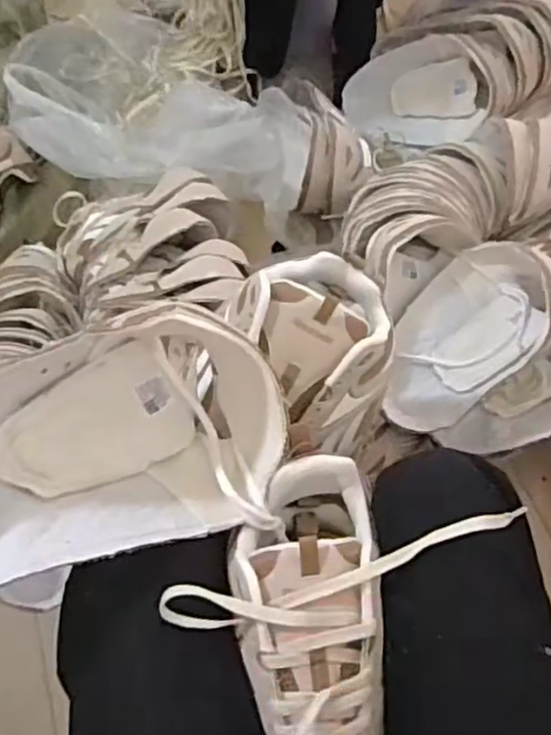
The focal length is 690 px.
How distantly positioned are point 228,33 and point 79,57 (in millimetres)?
289

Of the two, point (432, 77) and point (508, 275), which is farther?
point (432, 77)

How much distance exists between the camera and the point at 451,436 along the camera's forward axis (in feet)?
2.476

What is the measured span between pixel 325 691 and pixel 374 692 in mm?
33

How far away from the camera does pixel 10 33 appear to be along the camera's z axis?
1.109 m

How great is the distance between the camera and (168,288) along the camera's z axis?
735 mm

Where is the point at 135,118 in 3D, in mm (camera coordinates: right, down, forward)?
(-219, -391, 1068)

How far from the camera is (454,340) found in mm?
769

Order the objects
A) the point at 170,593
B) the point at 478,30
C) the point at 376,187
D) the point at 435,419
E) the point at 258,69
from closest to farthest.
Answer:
the point at 170,593 → the point at 435,419 → the point at 376,187 → the point at 478,30 → the point at 258,69

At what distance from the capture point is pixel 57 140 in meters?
0.929

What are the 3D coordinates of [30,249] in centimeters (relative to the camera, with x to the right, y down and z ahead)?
(-32.8, -16.1, 94.4)

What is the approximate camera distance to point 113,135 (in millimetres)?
964

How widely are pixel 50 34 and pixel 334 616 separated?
1.072 metres

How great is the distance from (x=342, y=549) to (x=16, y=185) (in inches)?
32.06

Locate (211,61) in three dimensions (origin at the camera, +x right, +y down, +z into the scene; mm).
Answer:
(-101, -482, 1057)

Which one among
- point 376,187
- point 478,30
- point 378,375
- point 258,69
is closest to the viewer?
point 378,375

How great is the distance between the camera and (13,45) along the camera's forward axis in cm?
111.1

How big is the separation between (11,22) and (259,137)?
53.0 centimetres

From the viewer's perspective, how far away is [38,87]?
3.590ft

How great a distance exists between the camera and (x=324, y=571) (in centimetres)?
43.2

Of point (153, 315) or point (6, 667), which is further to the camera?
point (6, 667)

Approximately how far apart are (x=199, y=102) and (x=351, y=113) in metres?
0.348

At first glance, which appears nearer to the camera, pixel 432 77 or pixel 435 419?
pixel 435 419
